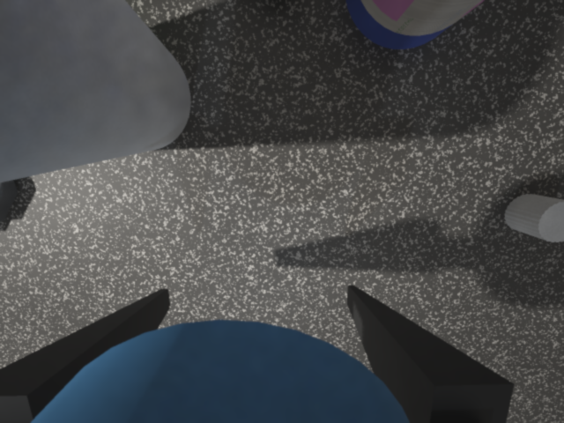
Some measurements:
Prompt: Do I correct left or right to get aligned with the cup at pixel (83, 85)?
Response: Left, no doubt.

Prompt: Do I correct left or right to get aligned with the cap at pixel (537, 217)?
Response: Right, no doubt.

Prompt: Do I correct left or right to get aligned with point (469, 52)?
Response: Right, no doubt.

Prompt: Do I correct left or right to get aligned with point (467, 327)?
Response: Right, no doubt.

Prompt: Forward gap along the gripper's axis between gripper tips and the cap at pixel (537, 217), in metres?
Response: Approx. 0.011 m.

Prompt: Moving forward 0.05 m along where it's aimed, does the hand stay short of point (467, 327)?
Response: No.

